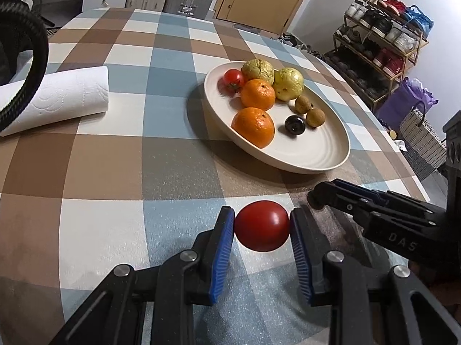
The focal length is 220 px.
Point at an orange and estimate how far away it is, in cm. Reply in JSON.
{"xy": [252, 122], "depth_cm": 19.9}
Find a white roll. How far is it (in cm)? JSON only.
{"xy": [78, 92], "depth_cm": 13.6}
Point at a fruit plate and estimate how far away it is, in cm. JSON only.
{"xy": [323, 148], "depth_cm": 28.5}
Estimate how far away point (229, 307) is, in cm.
12.1
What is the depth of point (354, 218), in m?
0.17
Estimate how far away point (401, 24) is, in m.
1.17
